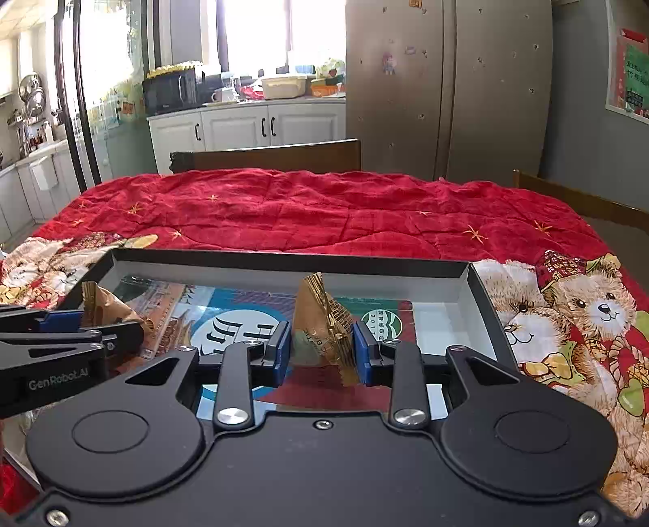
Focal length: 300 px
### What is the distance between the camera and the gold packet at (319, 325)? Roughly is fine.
Roughly 128 mm from the viewpoint.

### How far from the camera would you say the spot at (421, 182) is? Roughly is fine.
It's 439 mm away.

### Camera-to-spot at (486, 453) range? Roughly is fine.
Maybe 40 mm.

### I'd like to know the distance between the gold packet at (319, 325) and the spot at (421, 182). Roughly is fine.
My estimate is 375 mm.

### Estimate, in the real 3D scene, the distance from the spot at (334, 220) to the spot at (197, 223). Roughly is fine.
Straight line: 170 mm.

